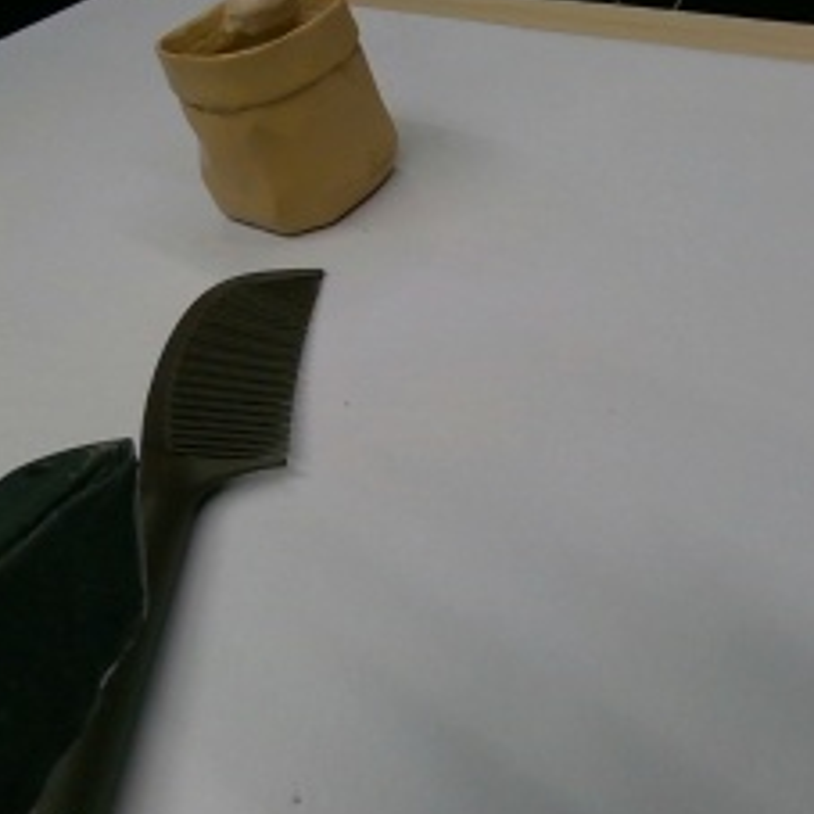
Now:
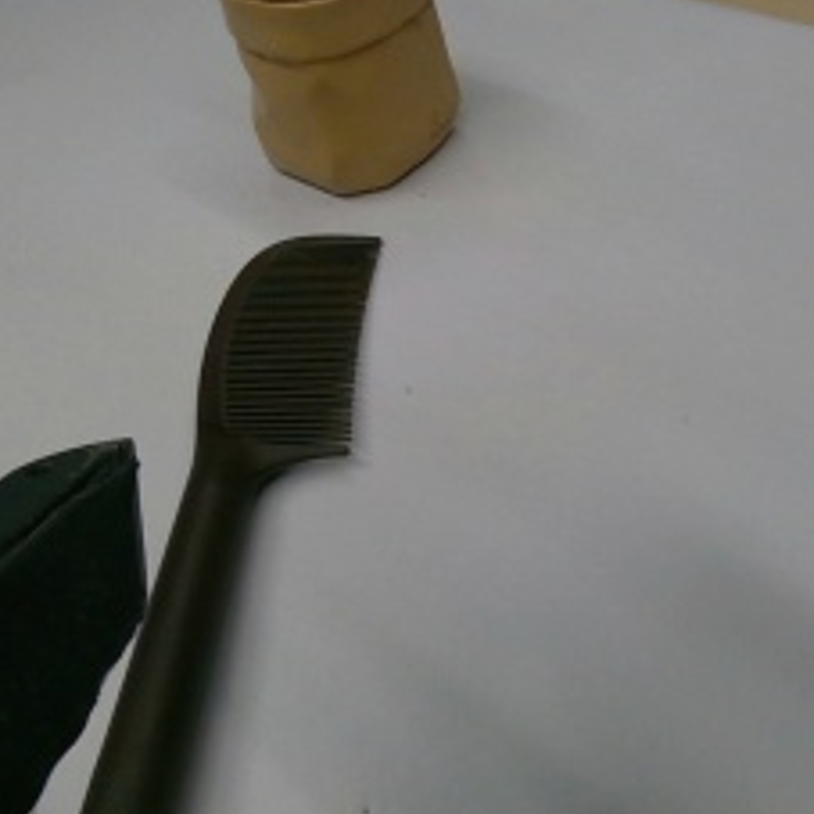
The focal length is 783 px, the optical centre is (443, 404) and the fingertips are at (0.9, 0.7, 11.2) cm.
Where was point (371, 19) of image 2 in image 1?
[299, 65]
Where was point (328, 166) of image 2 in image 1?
[270, 207]
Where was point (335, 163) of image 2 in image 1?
[277, 203]
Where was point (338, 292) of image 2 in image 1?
[282, 320]
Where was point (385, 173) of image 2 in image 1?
[327, 212]
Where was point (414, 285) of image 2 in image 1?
[356, 309]
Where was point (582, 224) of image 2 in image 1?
[517, 244]
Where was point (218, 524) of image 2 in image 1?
[159, 535]
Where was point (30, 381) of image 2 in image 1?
out of view
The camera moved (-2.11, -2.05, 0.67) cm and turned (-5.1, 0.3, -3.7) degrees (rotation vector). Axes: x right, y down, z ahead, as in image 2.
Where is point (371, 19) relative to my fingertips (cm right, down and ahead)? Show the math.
Same point in image 1: (299, 65)
Lens distortion: small
Corrected for the turn = (299, 65) rotated by (5.1, -0.3, 3.7) degrees = (314, -31)
Parallax in x = 314 - 371 = -57 px
Pixels from centre = 314 - 443 = -129 px
Depth = (focal length · move right - pixels from centre · move ahead) / parallax = (783 · (-2.11) - (-129) · 0.67) / (-57) = (-1652.13 - (-86.43)) / (-57) = -1565.7 / (-57) = 27.5 cm
Right of the camera = (x - centre x) · depth / focal length = (371 - 443) · 27.5 / 783 = -2.5 cm
Down from the camera = (y - centre y) · depth / focal length = (19 - 404) · 27.5 / 783 = -13.5 cm
From the fingertips = (right, down, depth) - fingertips = (-2.5, -13.5, 27.5) - (0.9, 0.7, 11.2) = (-3.4, -14.2, 16.3) cm
Between the fingers? no
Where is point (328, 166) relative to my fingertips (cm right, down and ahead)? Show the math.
Same point in image 1: (270, 207)
Lens distortion: small
Corrected for the turn = (270, 207) rotated by (5.1, -0.3, 3.7) degrees = (277, 119)
Parallax in x = 277 - 328 = -51 px
Pixels from centre = 277 - 443 = -166 px
Depth = (focal length · move right - pixels from centre · move ahead) / parallax = (783 · (-2.11) - (-166) · 0.67) / (-51) = (-1652.13 - (-111.22)) / (-51) = -1540.91 / (-51) = 30.2 cm
Right of the camera = (x - centre x) · depth / focal length = (328 - 443) · 30.2 / 783 = -4.4 cm
Down from the camera = (y - centre y) · depth / focal length = (166 - 404) · 30.2 / 783 = -9.2 cm
From the fingertips = (right, down, depth) - fingertips = (-4.4, -9.2, 30.2) - (0.9, 0.7, 11.2) = (-5.3, -9.9, 19.0) cm
Between the fingers? no
